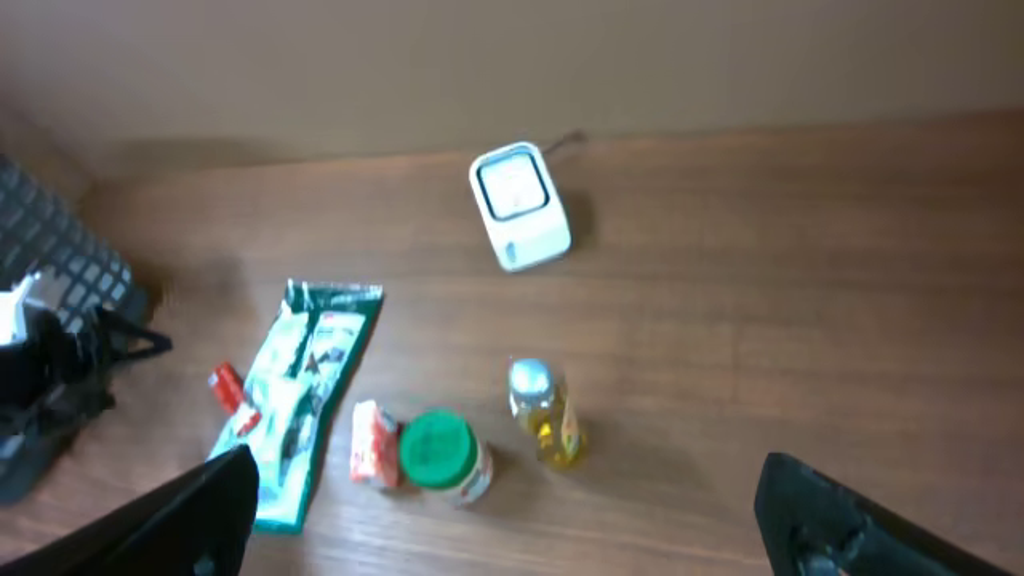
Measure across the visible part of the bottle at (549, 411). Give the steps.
Real size ≈ 4.3 cm
Opposite edges: (517, 421), (569, 405)
Apparent size = √((569 - 517)² + (421 - 405)²) = 54 px
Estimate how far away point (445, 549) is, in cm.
47.5
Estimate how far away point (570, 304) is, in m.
0.590
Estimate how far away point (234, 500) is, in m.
0.087
